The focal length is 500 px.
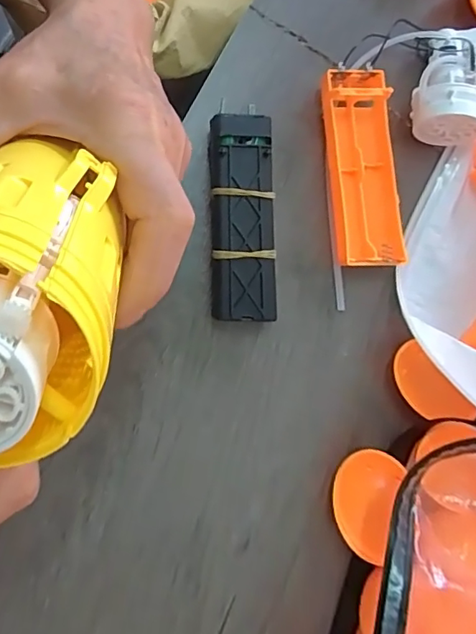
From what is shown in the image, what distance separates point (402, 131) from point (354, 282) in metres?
0.100

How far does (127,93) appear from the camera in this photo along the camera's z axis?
14.9 centimetres

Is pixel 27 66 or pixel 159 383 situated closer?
pixel 27 66

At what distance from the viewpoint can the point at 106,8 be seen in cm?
16.6

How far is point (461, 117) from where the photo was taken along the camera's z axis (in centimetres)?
27.0

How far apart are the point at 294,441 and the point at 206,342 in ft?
0.208

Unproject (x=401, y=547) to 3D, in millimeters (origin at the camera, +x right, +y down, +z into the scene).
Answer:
(60, 83, 256)

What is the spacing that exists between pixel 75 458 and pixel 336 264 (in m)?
0.169

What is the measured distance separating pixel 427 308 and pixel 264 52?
0.174 meters

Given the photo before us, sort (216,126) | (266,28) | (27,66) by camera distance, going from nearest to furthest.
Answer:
1. (27,66)
2. (216,126)
3. (266,28)

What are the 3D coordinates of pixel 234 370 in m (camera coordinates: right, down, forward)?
(-0.005, 0.022, 0.285)

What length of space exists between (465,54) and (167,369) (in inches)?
9.51

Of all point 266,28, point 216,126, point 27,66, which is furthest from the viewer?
point 266,28

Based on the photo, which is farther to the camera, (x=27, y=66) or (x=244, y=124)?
(x=244, y=124)

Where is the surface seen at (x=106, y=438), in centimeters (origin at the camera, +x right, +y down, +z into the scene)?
(-6.9, 5.6, 27.4)

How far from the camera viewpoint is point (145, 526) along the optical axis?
10.96 inches

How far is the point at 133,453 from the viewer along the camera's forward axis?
277mm

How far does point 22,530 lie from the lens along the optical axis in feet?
0.875

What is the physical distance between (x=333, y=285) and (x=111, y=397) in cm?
13.4

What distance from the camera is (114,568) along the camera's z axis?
276 millimetres

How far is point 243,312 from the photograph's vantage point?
0.886 feet

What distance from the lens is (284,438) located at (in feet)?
0.954
